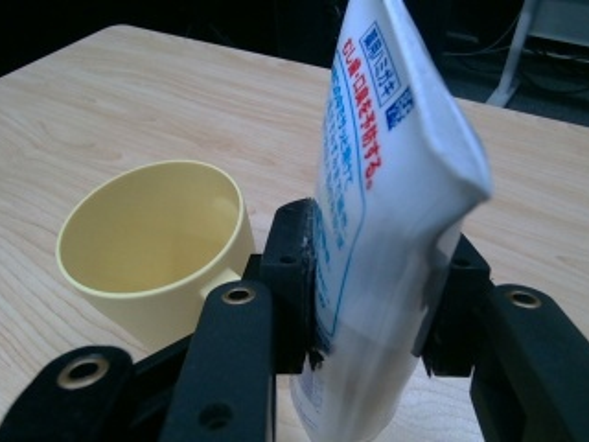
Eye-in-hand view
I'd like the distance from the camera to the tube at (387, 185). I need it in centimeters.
Approx. 6.0 centimeters.
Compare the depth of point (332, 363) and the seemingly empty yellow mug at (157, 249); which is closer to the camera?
Point (332, 363).
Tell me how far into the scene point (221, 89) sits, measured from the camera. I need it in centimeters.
Approx. 47.1 centimeters.
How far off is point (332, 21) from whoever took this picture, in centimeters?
Approx. 148.3 centimeters.
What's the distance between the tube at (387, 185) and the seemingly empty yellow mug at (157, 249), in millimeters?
Approx. 210 millimeters.
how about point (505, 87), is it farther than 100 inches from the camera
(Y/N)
N.
